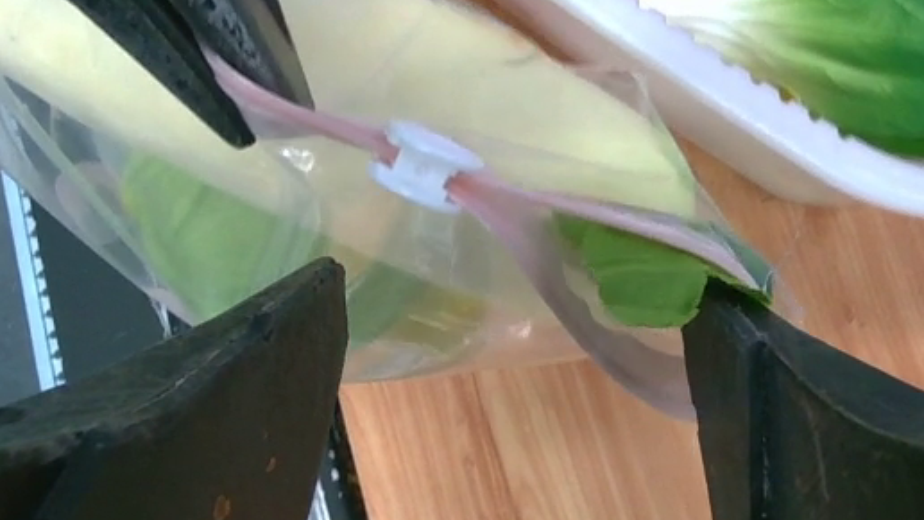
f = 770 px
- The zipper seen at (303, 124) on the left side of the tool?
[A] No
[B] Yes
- B
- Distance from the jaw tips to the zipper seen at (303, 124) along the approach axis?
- 5mm
